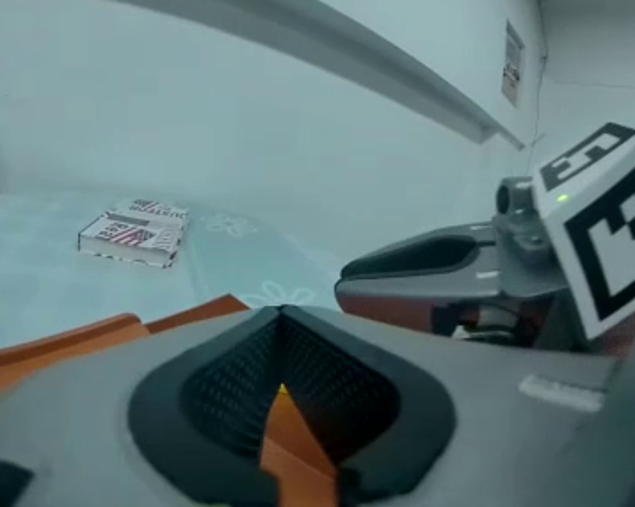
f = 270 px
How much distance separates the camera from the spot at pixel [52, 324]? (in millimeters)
237
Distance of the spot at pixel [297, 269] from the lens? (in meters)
0.59
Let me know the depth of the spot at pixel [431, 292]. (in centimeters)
16
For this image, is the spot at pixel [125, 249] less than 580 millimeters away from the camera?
yes
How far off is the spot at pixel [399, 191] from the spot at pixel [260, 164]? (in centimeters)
80
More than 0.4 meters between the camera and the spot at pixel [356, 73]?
yes
